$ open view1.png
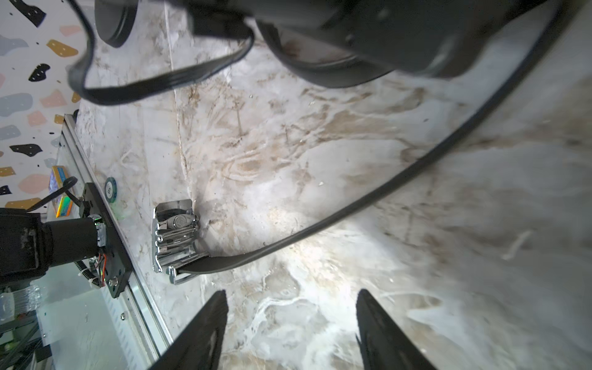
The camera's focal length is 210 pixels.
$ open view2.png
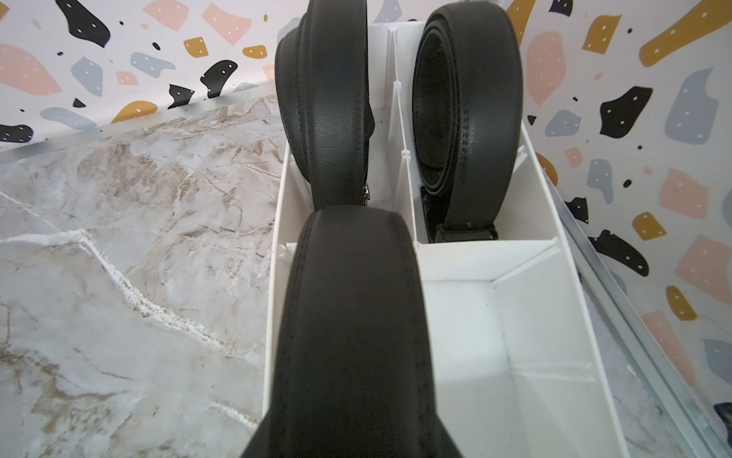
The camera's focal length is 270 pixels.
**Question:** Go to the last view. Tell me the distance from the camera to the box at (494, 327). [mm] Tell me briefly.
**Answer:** The box at (494, 327) is at a depth of 211 mm.

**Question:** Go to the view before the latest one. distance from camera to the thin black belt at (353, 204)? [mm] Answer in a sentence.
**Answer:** From where the picture was taken, the thin black belt at (353, 204) is about 147 mm away.

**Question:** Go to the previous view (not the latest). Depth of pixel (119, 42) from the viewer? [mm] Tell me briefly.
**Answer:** The distance between the lens and pixel (119, 42) is 321 mm.

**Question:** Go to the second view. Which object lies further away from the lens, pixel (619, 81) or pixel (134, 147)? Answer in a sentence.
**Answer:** Of pixel (619, 81) and pixel (134, 147), the camera is farther from pixel (134, 147).

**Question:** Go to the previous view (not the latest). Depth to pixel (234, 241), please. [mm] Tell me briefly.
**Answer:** Pixel (234, 241) has a depth from the camera of 206 mm.

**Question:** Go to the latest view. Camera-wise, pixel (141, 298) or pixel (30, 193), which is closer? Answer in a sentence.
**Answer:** Between pixel (141, 298) and pixel (30, 193), the one closer to the camera is pixel (141, 298).

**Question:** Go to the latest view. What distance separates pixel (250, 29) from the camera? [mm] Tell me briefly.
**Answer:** Pixel (250, 29) sits 296 mm from the camera.

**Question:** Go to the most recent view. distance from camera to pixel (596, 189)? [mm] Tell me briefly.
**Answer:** The z-distance from the camera to pixel (596, 189) is 281 mm.

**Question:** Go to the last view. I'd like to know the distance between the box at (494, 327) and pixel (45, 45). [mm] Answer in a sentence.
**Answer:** Measured point to point, the box at (494, 327) and pixel (45, 45) are 471 mm apart.

